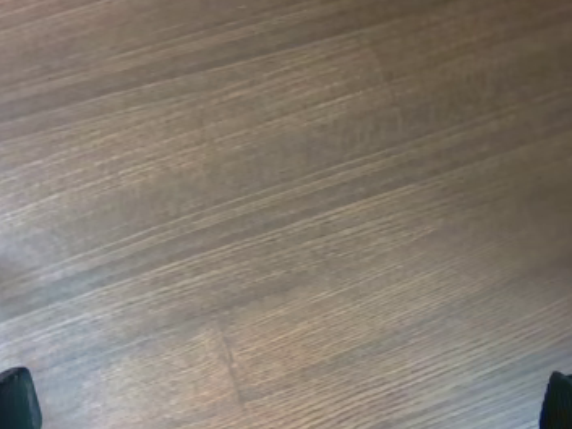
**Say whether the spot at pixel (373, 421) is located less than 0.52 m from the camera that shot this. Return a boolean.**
true

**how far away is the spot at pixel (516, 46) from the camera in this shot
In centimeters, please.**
38.0 cm

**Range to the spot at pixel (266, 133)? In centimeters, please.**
36.7 cm

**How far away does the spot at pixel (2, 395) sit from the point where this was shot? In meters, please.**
0.084 m

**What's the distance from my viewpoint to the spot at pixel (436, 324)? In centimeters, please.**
34.8 cm

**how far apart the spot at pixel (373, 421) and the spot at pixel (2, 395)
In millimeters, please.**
293 mm

